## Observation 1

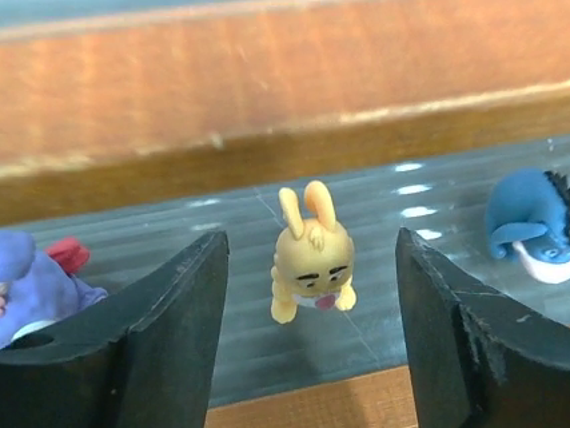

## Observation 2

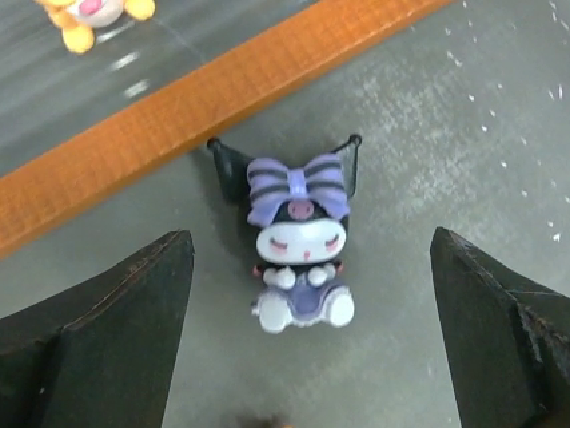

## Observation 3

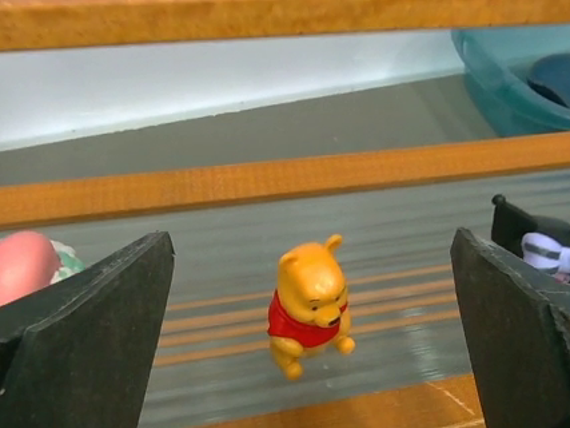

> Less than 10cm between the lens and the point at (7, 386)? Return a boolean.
true
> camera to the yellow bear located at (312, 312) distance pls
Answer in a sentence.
I'd estimate 17.7cm.
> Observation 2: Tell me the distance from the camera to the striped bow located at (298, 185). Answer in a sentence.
I'd estimate 15.8cm.
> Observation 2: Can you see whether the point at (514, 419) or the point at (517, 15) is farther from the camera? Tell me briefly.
the point at (517, 15)
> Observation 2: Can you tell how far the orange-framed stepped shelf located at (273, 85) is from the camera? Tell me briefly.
16.1cm or so.
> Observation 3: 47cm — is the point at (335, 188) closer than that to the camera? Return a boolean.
true
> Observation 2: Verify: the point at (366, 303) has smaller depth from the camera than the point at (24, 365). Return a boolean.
false
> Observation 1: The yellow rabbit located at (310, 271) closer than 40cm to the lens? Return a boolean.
true
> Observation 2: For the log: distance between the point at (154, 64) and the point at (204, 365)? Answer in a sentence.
It comes to 10.8cm.
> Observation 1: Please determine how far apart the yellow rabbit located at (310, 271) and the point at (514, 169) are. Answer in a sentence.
That's roughly 12.8cm.
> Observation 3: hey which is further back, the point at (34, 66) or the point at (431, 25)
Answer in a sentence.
It's the point at (34, 66).
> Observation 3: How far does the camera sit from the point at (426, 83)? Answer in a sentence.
The depth is 61.0cm.
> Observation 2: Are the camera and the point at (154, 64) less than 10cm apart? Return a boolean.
false
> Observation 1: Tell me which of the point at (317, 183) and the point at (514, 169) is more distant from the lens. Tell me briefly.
Probably the point at (514, 169).
